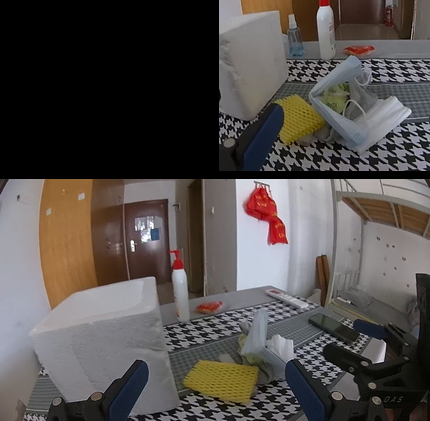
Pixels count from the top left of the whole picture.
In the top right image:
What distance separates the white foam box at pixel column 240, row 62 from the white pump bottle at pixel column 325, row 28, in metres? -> approx 0.258 m
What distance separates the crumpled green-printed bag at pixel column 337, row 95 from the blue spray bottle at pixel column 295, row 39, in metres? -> approx 0.305 m
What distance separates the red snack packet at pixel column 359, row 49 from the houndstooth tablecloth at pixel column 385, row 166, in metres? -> approx 0.344 m
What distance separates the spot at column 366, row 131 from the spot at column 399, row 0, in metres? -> approx 3.060 m
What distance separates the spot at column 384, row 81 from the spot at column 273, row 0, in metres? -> approx 1.428 m
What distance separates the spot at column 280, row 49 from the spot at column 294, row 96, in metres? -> approx 0.103 m
